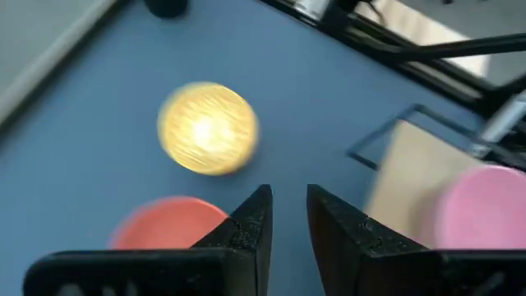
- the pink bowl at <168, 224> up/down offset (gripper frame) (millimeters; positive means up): -144
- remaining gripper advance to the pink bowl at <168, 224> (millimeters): 182
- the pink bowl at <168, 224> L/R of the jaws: left
